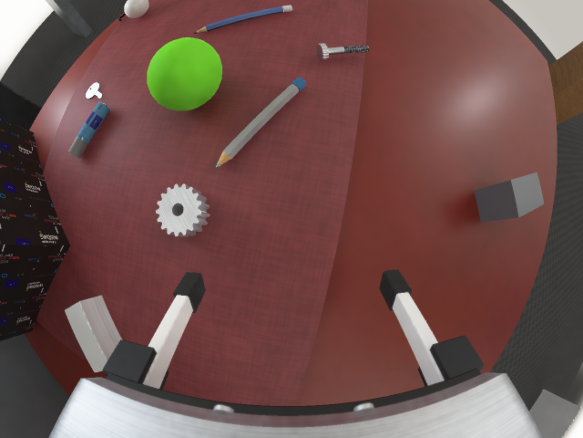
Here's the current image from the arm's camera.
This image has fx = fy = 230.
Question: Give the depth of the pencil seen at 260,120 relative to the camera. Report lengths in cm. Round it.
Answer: 18 centimetres or so.

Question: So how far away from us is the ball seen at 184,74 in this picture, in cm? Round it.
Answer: 13 centimetres.

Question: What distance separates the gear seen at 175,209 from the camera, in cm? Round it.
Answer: Depth: 17 centimetres.

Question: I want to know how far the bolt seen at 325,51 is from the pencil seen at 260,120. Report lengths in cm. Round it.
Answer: 10 centimetres or so.

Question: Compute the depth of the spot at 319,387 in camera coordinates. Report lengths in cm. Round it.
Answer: 17 centimetres from the camera.

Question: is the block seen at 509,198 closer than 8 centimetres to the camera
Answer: No

